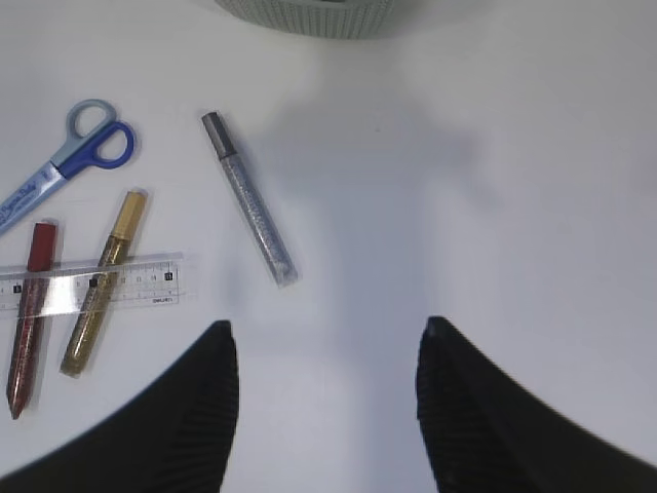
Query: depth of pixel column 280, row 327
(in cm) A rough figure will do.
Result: Around 35 cm.
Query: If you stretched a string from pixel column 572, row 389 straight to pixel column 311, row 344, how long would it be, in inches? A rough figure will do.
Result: Around 7 in.
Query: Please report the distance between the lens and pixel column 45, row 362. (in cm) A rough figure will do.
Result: Around 35 cm.
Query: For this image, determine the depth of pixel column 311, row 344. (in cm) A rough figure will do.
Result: Around 35 cm.
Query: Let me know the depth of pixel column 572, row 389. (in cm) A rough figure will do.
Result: Around 35 cm.
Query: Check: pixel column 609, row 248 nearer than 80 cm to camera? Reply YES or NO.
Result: YES.
